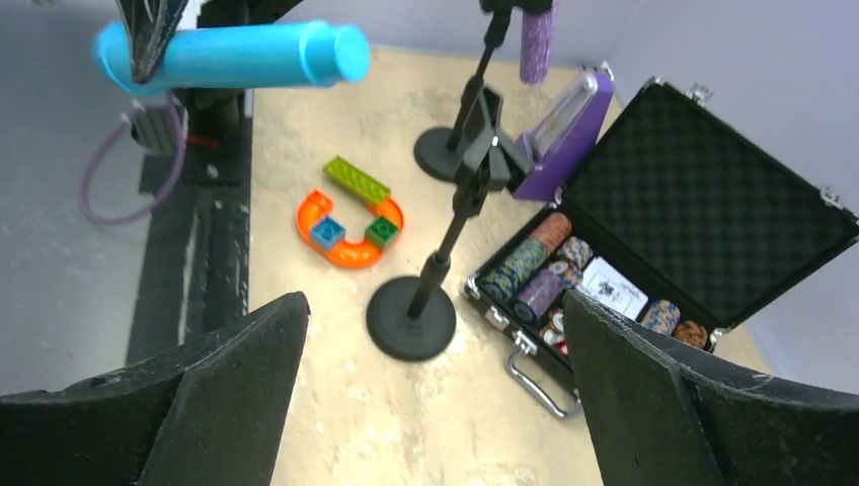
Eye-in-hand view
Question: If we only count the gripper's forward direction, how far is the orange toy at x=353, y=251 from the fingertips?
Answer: 0.293 m.

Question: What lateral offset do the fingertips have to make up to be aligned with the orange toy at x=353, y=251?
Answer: Left: 0.103 m.

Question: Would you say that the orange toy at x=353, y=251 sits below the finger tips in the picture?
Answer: No.

